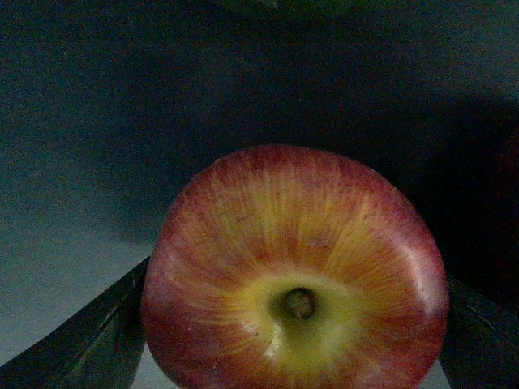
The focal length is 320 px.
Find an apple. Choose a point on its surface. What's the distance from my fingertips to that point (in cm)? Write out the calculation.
Where the fingertips would meet: at (284, 270), depth ≈ 10.0 cm
Apple: at (296, 273), depth ≈ 6.7 cm
Ahead = object depth - fingertip depth = 6.7 - 10.0 = -3.3 cm
Right of the fingertips ≈ 0.0 cm
Down from the fingertips ≈ -0.7 cm
Total distance = √(ahead² + right² + down²) = √((-3.3)² + 0.0² + (-0.7)²) = 3.4 cm
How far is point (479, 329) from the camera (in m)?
0.073
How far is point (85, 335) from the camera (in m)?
0.066
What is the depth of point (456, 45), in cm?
12.5
